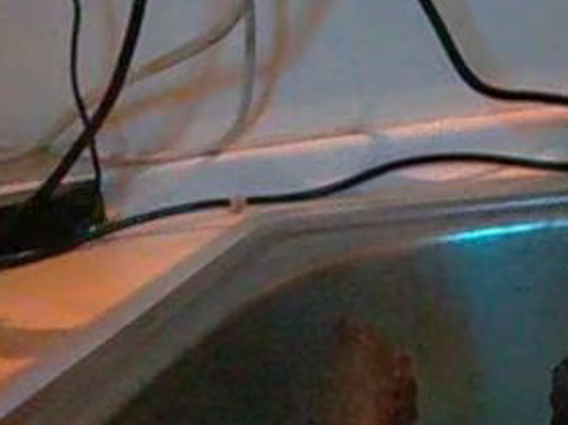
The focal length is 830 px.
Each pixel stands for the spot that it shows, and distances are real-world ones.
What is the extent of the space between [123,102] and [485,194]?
0.256m

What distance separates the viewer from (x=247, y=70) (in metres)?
0.540

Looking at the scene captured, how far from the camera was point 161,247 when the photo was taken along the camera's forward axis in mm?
507

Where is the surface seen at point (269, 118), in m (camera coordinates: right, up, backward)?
(-0.007, 0.061, -0.549)

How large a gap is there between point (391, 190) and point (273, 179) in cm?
8.4

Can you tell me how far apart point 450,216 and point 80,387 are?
0.207m

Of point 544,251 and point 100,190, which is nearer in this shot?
point 544,251

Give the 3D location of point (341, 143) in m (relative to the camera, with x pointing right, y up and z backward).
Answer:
(0.038, 0.045, -0.530)

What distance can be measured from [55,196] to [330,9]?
22.4cm

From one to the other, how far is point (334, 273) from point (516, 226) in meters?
0.096

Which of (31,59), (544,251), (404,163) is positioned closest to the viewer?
(544,251)

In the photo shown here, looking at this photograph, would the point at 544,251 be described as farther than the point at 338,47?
No

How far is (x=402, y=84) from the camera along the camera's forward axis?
508 mm

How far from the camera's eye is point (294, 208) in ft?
1.694

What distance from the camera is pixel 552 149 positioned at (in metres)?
0.466

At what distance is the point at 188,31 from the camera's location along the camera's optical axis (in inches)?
21.30

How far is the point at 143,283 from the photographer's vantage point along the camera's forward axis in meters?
0.448

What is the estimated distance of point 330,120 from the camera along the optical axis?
1.754 feet

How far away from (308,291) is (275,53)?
0.180 metres

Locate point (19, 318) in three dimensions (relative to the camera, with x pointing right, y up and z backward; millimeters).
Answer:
(-133, -55, -442)

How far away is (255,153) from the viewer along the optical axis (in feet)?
1.820

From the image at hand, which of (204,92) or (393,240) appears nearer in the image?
(393,240)

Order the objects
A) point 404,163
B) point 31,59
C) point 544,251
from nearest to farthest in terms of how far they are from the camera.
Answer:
point 544,251
point 404,163
point 31,59
